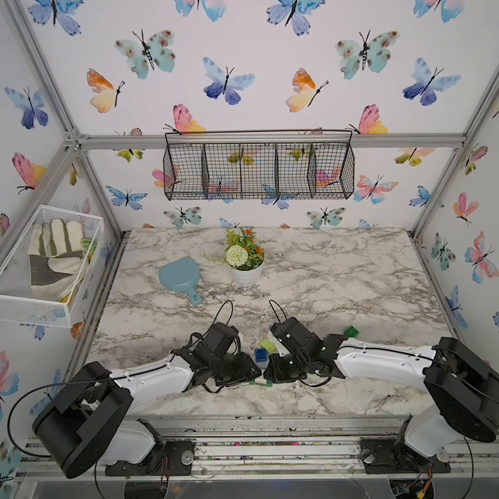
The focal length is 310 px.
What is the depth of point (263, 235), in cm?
124.0
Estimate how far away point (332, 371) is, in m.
0.63
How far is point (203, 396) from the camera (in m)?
0.85
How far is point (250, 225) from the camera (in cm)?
126.0
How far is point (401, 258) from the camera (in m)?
1.16
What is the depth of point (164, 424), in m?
0.82
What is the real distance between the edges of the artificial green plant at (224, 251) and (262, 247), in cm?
13.2
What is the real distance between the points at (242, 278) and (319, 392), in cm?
41.0
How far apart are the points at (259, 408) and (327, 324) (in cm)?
32.7
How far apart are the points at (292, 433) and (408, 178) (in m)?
0.89
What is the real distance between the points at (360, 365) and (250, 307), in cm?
50.2
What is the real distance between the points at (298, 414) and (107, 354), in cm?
57.6
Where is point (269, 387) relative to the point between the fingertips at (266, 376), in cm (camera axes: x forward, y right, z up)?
1.9, 0.9, -3.8
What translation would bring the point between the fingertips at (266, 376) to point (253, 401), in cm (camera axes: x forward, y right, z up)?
-0.5, -3.5, -6.5
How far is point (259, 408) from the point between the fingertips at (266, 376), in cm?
8.3
